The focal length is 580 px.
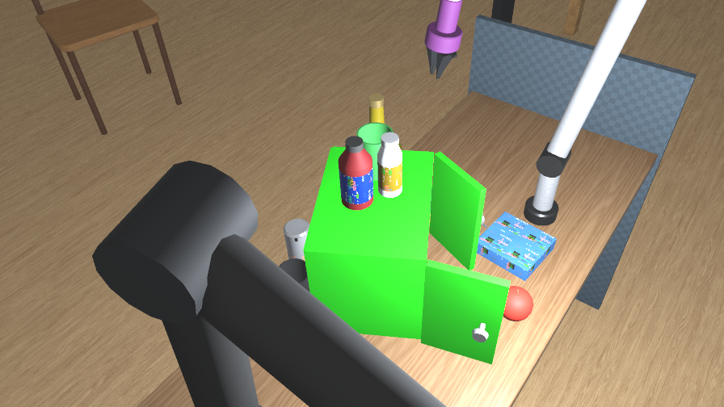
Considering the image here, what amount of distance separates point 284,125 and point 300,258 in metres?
1.646

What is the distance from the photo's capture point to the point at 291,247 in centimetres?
115.9

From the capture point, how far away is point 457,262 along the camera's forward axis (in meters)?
1.244

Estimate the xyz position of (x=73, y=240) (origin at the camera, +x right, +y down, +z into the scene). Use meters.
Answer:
(-1.111, 0.142, 2.244)

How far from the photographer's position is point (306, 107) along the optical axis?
283.3 centimetres

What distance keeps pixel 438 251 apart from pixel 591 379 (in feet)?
2.713

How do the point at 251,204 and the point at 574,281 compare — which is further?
the point at 574,281

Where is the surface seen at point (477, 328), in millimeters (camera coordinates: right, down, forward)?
(200, 216, 1005)

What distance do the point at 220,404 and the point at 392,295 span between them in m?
0.424

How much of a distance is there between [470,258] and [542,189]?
229mm

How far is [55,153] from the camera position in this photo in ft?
8.679

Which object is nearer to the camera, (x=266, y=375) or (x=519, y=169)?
(x=266, y=375)

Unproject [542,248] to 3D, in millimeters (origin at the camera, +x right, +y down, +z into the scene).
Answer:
(379, 94, 1220)

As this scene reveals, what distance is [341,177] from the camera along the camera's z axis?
1004mm

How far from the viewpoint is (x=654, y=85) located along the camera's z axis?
54.26 inches

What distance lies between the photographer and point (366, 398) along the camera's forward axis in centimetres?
48.4

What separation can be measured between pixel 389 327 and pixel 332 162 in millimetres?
335

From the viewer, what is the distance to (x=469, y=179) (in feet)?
3.571

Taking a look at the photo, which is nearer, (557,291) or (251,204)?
(251,204)

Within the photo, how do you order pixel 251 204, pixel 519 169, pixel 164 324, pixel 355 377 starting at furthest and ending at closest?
pixel 519 169, pixel 164 324, pixel 251 204, pixel 355 377

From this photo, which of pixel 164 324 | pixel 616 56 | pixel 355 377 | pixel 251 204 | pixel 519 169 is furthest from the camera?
pixel 519 169

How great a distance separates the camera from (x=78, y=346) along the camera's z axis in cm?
189.6

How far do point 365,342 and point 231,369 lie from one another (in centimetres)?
19.4
